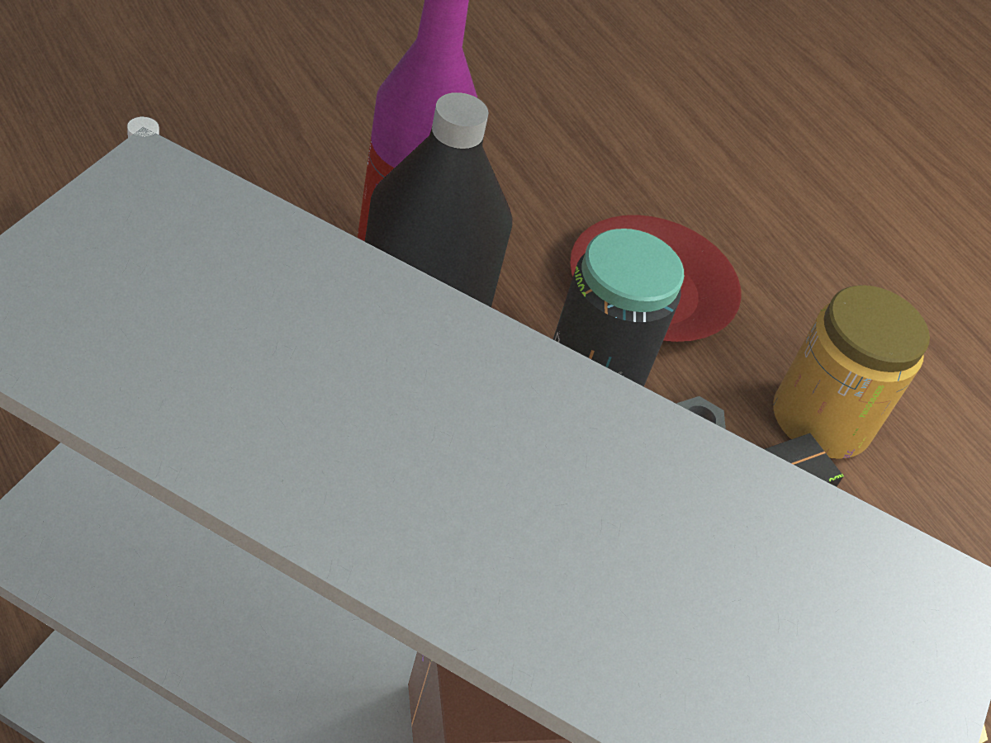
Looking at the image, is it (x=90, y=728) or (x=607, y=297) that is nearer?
(x=90, y=728)

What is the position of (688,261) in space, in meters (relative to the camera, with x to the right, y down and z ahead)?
(0.171, -0.098, 1.127)

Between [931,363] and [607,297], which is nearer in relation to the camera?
[607,297]

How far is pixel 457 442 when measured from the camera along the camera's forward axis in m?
0.517

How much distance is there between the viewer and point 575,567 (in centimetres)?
48.8

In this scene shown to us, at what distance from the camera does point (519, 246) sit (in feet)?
3.650

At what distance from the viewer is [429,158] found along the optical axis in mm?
731

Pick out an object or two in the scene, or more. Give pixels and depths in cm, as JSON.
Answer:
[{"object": "jar", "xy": [622, 301], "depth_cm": 88.1}]

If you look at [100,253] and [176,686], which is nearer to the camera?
[100,253]

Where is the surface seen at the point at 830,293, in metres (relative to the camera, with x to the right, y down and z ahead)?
(0.302, -0.070, 1.146)

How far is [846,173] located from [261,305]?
0.867m

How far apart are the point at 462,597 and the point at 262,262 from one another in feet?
0.606

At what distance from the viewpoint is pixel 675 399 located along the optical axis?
1.029 meters

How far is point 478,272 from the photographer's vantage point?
2.512 feet

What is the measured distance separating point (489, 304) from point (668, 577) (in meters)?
0.348

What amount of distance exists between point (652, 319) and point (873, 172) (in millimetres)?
496

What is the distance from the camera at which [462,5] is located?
33.26 inches

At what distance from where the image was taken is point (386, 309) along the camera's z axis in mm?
558
